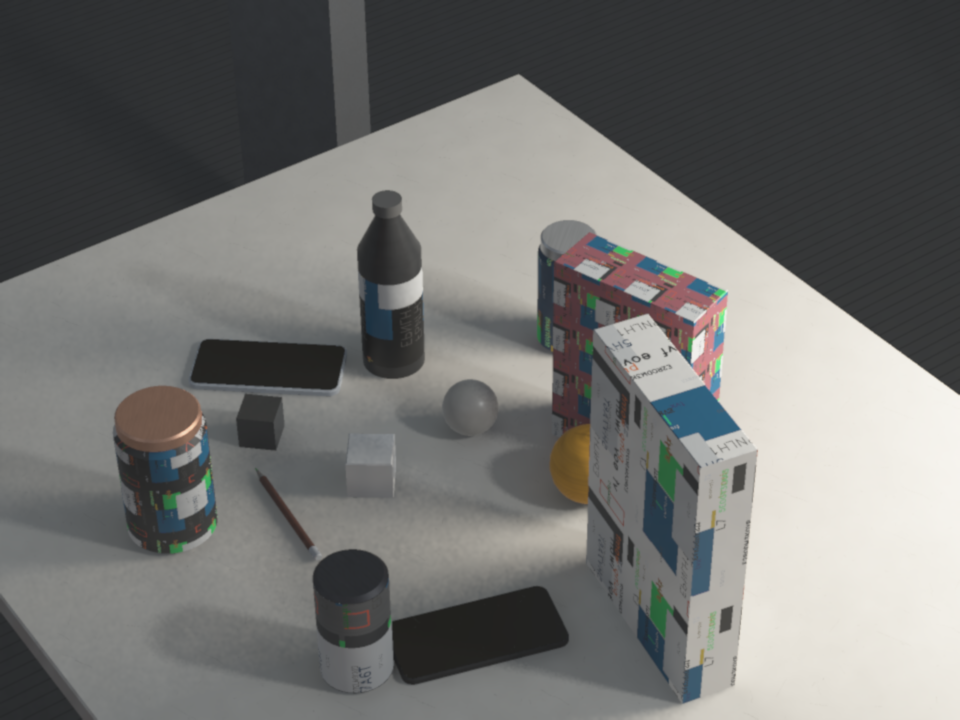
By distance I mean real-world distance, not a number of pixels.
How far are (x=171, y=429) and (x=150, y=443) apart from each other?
24 mm

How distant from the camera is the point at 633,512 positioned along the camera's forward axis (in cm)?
191.8

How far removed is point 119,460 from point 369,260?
1.102 feet

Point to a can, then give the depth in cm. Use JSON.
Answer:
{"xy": [353, 620], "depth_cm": 188.3}

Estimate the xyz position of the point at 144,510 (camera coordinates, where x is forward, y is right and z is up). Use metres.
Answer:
(2.044, -0.313, -0.140)

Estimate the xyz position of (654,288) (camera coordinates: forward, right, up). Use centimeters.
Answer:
(203.7, 16.2, 6.6)

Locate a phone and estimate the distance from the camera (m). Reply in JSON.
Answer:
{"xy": [268, 367], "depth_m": 2.281}

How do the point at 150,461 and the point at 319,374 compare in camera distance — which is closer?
the point at 150,461

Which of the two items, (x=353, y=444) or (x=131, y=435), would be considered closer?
(x=131, y=435)

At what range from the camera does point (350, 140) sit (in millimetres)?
3520

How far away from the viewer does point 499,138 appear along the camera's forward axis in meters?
2.62

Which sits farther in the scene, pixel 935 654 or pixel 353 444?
pixel 353 444

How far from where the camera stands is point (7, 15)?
4.53m

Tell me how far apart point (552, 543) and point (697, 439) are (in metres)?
0.35

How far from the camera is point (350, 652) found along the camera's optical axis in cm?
190.9

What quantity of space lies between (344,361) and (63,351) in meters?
0.30

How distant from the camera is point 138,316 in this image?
7.747ft

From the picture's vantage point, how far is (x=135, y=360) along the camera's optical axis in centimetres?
230.5

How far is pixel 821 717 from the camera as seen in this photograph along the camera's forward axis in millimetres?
1923
